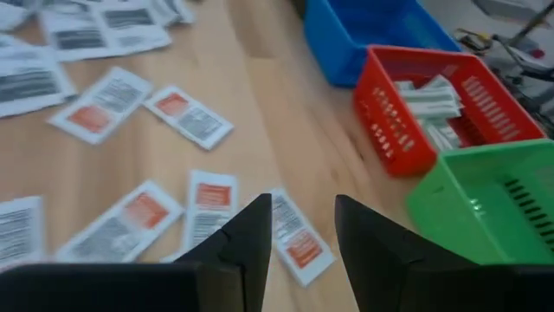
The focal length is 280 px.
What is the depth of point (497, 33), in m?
3.12
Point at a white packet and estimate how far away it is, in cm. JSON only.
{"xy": [199, 124], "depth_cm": 21.4}
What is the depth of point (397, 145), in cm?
22.5
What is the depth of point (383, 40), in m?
0.37
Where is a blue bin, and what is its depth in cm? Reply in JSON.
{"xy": [338, 26], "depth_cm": 25.0}
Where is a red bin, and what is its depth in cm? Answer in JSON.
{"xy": [495, 121], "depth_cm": 28.0}
